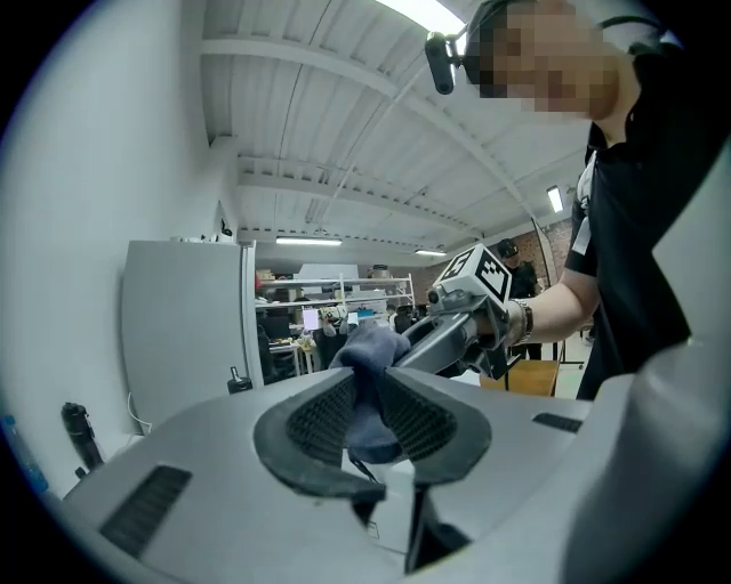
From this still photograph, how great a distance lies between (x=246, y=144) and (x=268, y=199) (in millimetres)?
1004

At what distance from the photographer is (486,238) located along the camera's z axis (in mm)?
4076

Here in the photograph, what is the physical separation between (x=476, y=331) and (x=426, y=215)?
338.0cm

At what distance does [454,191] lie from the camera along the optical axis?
2458 millimetres

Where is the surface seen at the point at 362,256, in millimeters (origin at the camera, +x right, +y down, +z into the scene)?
(-92, -794, 4391)

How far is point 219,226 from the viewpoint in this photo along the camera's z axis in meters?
1.18

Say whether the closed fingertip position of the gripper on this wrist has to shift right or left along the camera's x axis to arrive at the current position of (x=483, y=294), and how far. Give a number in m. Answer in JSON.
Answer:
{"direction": "right", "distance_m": 0.119}

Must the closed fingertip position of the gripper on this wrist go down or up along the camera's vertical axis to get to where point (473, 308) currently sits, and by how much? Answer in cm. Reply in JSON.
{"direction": "up", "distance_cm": 3.0}

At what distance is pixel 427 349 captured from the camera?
14.8cm

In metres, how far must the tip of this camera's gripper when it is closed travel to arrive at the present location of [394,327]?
2.94

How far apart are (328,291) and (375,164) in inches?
115.93

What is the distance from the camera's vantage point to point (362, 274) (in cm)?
453.9

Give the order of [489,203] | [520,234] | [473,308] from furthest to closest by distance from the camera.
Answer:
[520,234], [489,203], [473,308]

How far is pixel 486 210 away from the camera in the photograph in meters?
3.03

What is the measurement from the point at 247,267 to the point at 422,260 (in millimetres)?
5268

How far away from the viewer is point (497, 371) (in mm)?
175

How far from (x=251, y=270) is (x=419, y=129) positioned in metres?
2.03

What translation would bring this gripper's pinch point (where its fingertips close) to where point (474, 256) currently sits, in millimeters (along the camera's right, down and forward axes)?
(119, -90, 72)

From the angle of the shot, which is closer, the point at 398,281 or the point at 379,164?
the point at 379,164

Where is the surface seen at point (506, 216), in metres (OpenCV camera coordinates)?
(3.283, -1.660, 3.227)

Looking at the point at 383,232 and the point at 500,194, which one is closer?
the point at 500,194

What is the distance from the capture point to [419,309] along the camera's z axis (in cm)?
168.9

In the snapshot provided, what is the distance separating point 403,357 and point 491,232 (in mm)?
5279

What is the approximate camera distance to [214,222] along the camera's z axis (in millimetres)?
1036

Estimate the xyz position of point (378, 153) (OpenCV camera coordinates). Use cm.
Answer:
(14.4, -155.8, 171.7)

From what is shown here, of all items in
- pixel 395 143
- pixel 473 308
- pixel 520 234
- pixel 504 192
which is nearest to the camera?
pixel 473 308

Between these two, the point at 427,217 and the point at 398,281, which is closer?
the point at 427,217
